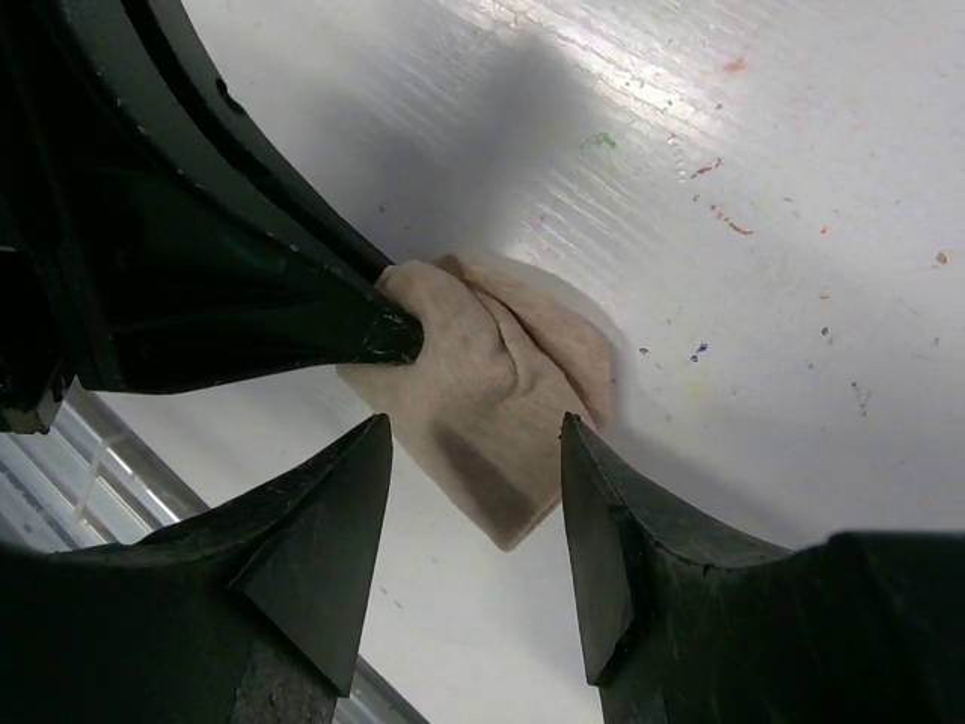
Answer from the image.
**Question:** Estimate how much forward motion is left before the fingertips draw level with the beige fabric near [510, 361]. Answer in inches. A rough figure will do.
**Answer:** 1

